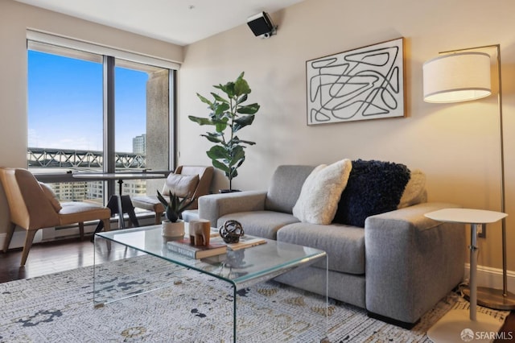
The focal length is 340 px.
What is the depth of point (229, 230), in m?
1.859
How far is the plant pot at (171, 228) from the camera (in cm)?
205.9
